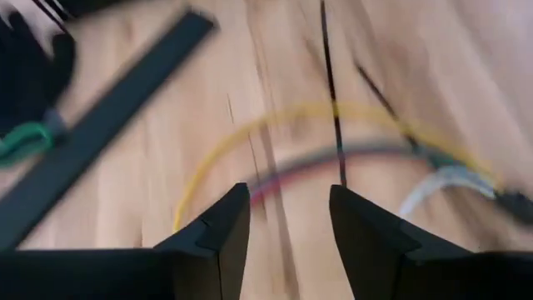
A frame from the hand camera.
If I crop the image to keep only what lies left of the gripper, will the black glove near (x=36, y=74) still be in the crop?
yes
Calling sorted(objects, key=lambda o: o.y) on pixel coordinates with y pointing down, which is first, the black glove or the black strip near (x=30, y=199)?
the black glove
